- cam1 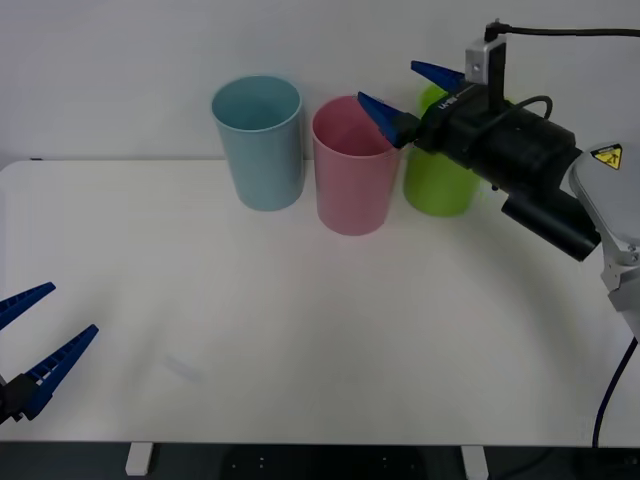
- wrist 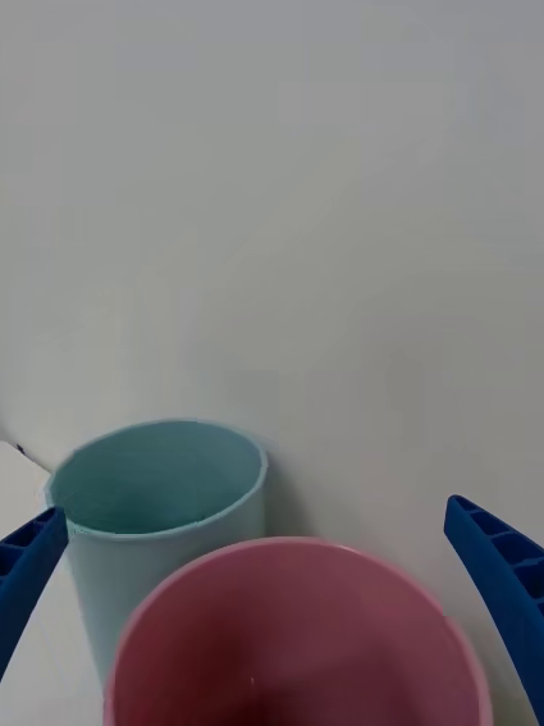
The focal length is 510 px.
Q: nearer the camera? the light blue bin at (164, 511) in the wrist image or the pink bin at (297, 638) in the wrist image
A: The pink bin is nearer.
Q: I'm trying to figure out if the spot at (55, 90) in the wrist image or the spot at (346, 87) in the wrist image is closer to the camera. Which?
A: The spot at (346, 87) in the wrist image, it seems.
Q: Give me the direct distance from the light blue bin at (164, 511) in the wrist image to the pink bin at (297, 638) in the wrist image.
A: I'd say 20.7 centimeters.
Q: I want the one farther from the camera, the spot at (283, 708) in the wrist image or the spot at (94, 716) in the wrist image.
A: The spot at (94, 716) in the wrist image sits farther back.
